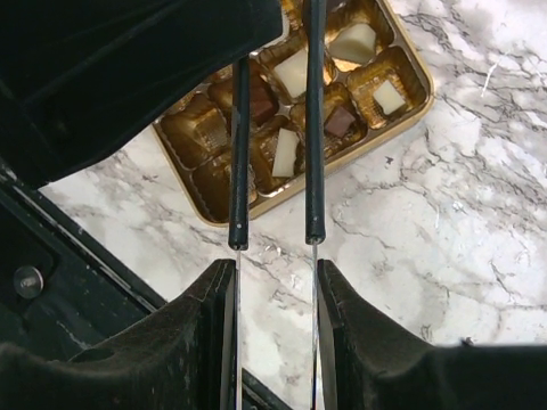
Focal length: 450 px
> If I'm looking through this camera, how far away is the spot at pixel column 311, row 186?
Roughly 144 mm from the viewpoint.
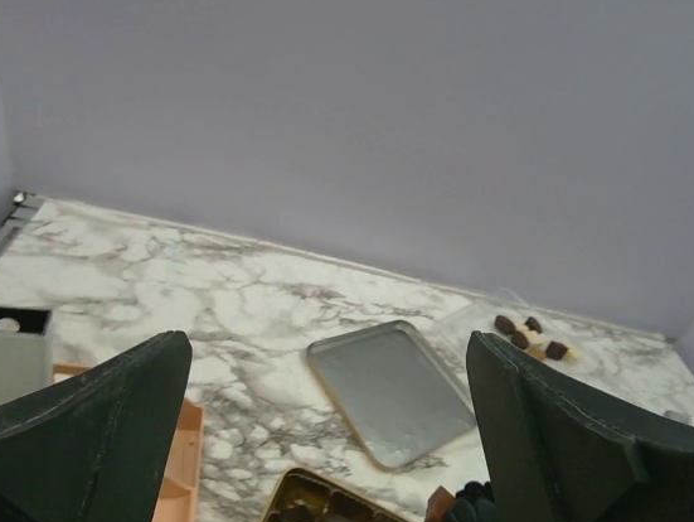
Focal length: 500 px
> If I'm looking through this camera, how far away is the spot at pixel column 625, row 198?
Roughly 764 mm from the viewpoint.
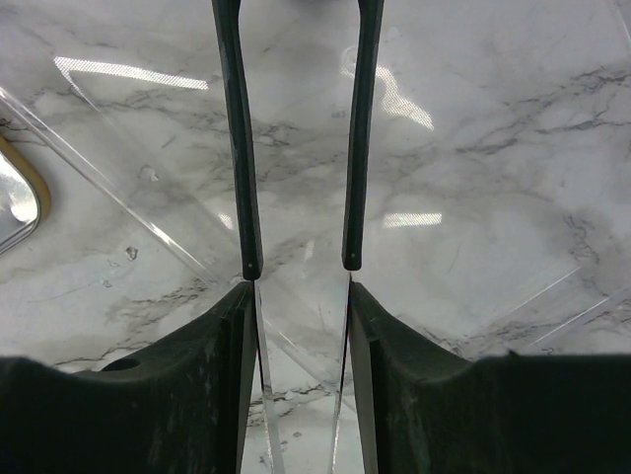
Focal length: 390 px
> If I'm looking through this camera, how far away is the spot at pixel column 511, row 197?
Roughly 204 mm from the viewpoint.
